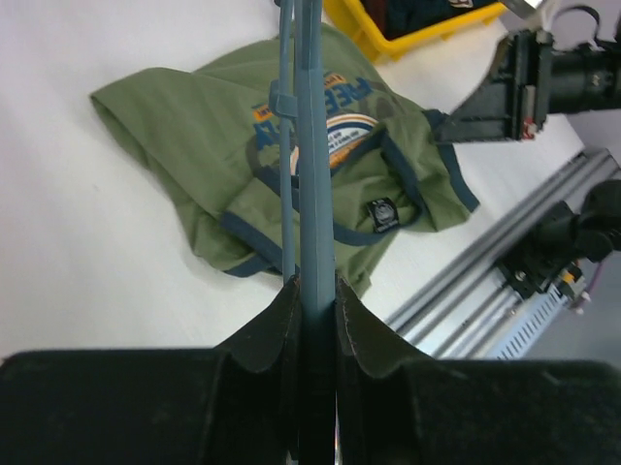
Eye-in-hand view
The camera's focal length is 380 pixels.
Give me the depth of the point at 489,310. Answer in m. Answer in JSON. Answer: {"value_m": 0.50}
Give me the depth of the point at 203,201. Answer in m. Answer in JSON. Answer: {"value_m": 0.37}
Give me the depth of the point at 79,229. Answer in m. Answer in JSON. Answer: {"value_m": 0.34}
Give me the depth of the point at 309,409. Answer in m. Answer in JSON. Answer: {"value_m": 0.10}
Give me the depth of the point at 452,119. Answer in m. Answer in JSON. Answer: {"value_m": 0.39}
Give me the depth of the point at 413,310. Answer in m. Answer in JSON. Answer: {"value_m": 0.46}
